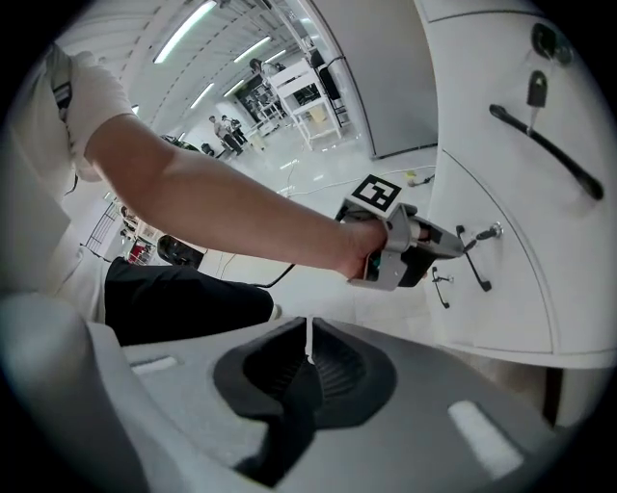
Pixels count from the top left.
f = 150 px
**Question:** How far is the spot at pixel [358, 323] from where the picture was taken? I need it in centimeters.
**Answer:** Estimated at 51 cm.

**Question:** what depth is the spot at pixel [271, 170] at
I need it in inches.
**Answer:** The spot at pixel [271, 170] sits about 70 in away.

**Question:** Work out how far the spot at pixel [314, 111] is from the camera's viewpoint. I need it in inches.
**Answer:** Approximately 78 in.

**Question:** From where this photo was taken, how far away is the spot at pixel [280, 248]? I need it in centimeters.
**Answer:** 16 cm.

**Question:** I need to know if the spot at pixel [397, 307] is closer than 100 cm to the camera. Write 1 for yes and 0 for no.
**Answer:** 1

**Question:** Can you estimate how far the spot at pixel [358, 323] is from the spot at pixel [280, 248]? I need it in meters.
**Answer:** I get 0.51 m.

